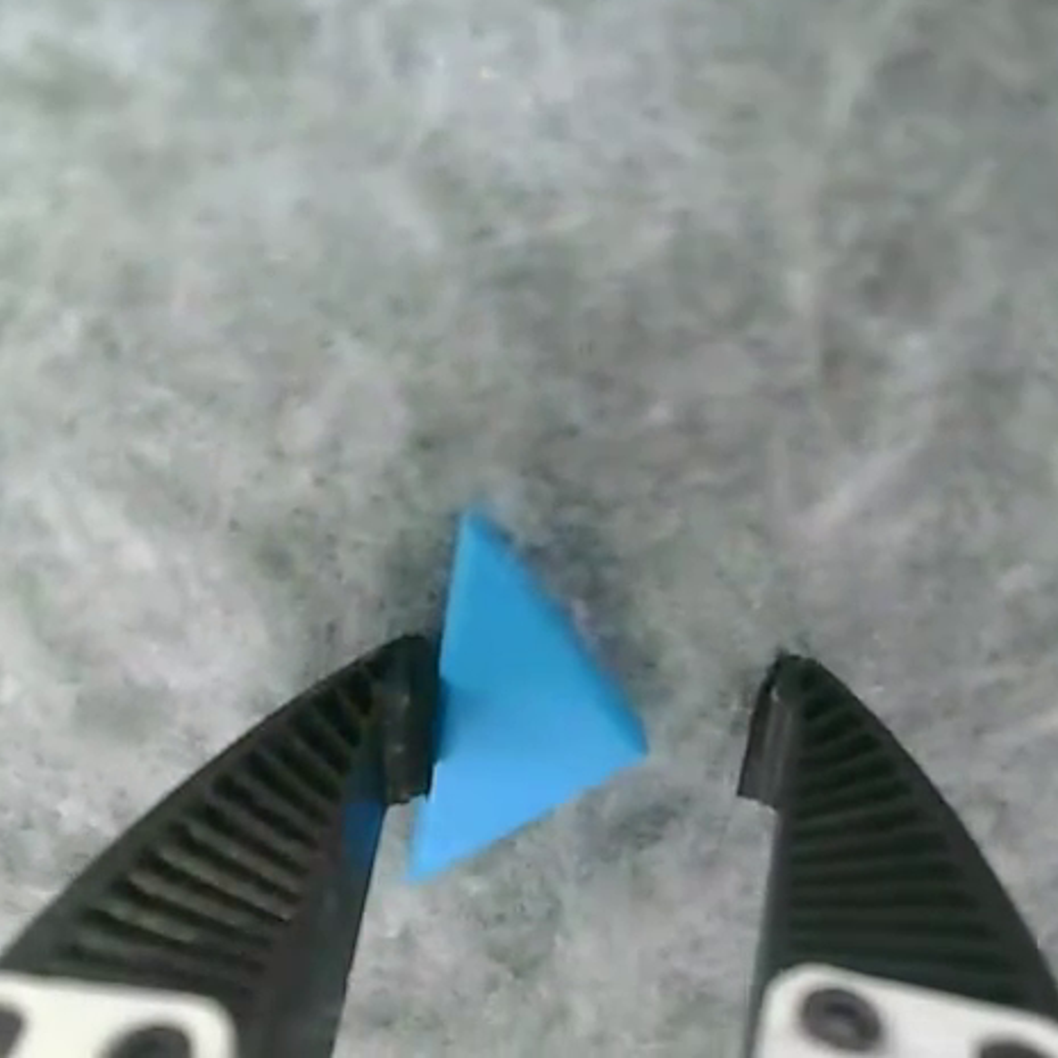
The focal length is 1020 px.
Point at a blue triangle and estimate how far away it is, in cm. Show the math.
Position in the image: (510, 720)
Edges: (441, 696), (643, 727)
Apparent size = √((643 − 441)² + (727 − 696)²) = 204 px
Actual size ≈ 2.3 cm
Distance from the camera = focal length × actual size ÷ apparent size = 1020 × 2.3 ÷ 204 = 11.5 cm
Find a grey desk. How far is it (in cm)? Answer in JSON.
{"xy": [105, 240], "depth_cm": 10.1}
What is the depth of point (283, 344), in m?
0.105
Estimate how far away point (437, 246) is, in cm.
10.1
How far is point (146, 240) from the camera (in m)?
0.101
